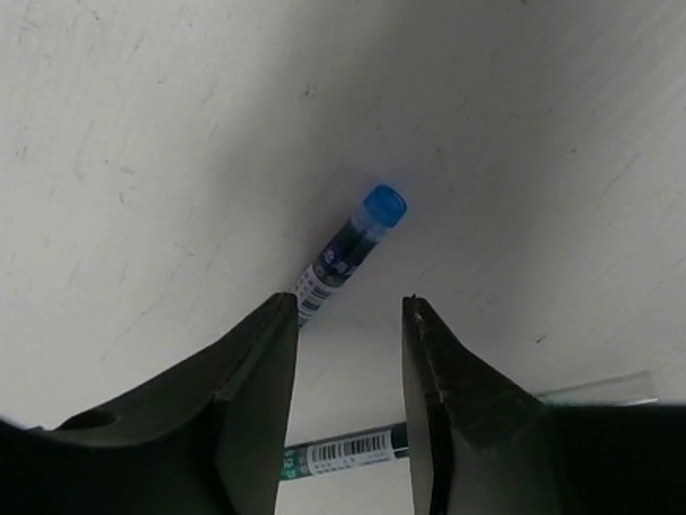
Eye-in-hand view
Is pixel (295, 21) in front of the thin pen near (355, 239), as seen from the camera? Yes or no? yes
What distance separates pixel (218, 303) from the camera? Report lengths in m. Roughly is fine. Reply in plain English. From the viewpoint of this photo, pixel (218, 303) is 0.17 metres away.
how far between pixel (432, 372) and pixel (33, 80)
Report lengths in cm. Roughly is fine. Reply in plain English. distance from pixel (432, 372) to pixel (33, 80) is roughly 11 centimetres
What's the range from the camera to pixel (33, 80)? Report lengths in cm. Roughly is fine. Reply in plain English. From the lens, pixel (33, 80) is about 14 centimetres away.
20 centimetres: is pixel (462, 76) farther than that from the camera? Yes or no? no
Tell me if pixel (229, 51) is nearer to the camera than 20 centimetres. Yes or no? yes
